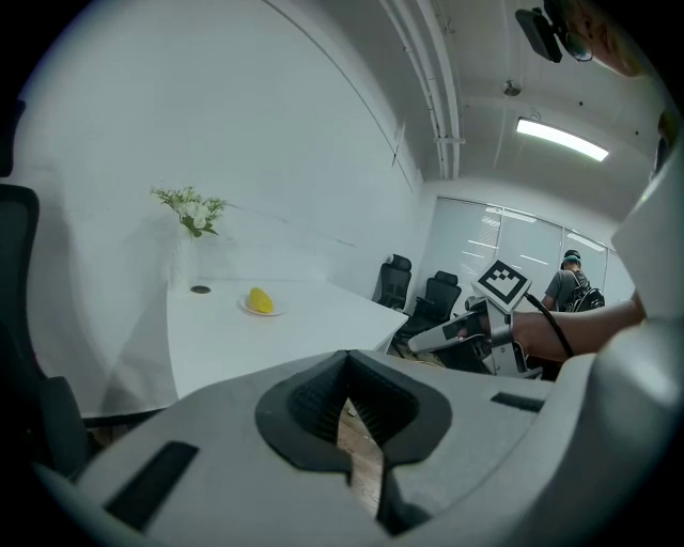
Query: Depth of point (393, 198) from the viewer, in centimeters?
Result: 169 cm
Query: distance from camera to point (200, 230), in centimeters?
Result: 38 cm
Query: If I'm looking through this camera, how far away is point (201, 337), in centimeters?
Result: 27 cm
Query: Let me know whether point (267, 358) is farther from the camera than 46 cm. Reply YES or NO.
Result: NO
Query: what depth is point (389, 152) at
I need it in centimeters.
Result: 137 cm
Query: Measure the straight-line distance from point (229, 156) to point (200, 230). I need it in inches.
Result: 14 in
